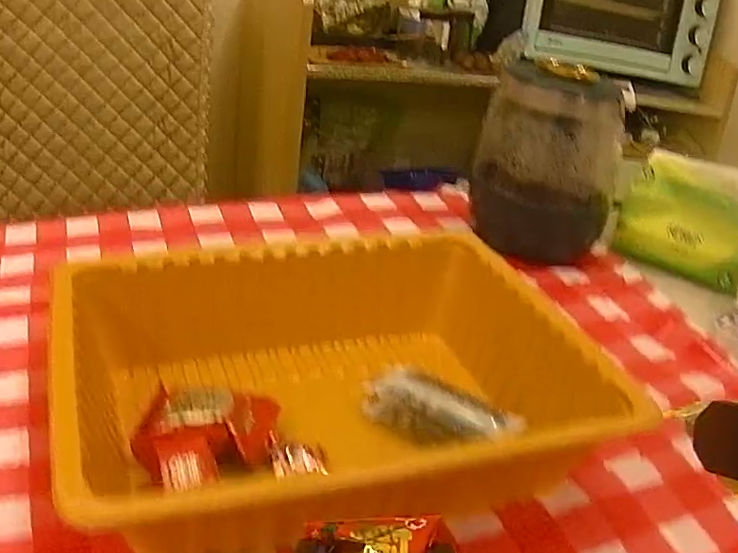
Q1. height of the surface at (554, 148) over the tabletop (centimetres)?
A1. 10.5 cm.

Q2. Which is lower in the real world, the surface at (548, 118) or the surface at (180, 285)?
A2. The surface at (180, 285).

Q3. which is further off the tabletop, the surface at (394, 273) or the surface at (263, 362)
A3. The surface at (394, 273).

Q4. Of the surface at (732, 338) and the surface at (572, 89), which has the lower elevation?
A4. The surface at (732, 338).

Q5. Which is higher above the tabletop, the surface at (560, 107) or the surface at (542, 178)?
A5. The surface at (560, 107).

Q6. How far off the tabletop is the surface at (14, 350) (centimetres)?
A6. 0.0 cm.

